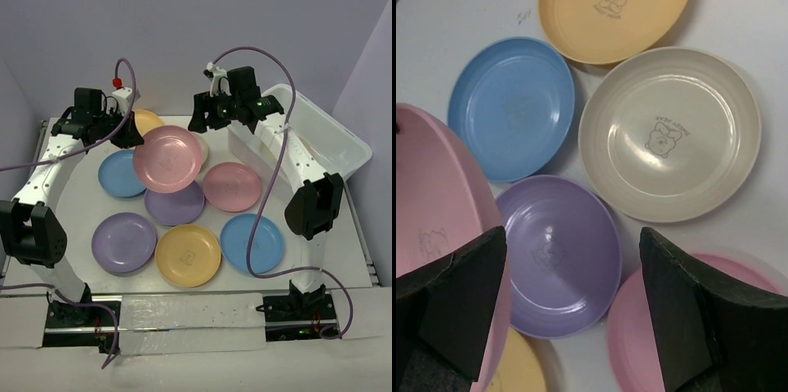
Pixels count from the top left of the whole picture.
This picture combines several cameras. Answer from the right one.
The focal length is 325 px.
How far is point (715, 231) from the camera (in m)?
0.35
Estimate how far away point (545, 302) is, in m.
0.41
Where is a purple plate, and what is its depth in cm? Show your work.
Pixel: (560, 256)
Edge pixels: (553, 175), (571, 334)
Apparent size = √((571 − 553)² + (334 − 175)²) = 160 px
Actual size ≈ 19.5 cm
Depth = focal length × actual size / apparent size = 325 × 19.5 / 160 = 39.6 cm
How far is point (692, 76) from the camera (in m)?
0.38
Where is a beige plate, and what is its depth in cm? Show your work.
Pixel: (671, 133)
Edge pixels: (588, 175), (751, 94)
Apparent size = √((751 − 588)² + (175 − 94)²) = 182 px
Actual size ≈ 19.9 cm
Depth = focal length × actual size / apparent size = 325 × 19.9 / 182 = 35.5 cm
